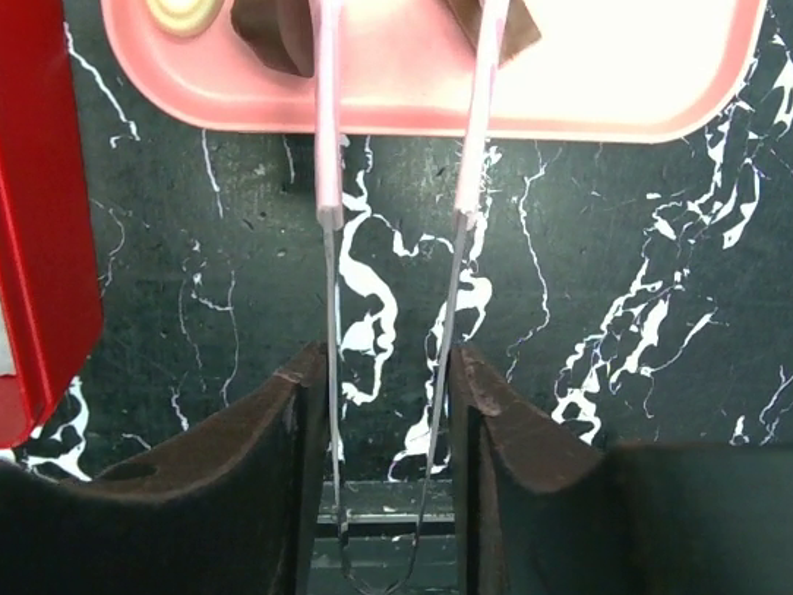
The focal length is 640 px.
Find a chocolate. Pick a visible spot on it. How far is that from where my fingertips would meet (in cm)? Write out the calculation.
Where the fingertips would meet: at (387, 356), depth ≈ 14.9 cm
Chocolate: at (271, 12), depth ≈ 18.7 cm
Ahead = object depth - fingertip depth = 18.7 - 14.9 = 3.8 cm
Right of the fingertips ≈ -3.6 cm
Down from the fingertips ≈ -9.7 cm
Straight-line distance = √(ahead² + right² + down²) = √(3.8² + (-3.6)² + (-9.7)²) = 11.0 cm
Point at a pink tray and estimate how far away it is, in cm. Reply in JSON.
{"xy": [628, 73], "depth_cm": 23.5}
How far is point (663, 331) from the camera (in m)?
0.291
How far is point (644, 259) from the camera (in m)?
0.273
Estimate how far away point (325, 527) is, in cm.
31.1
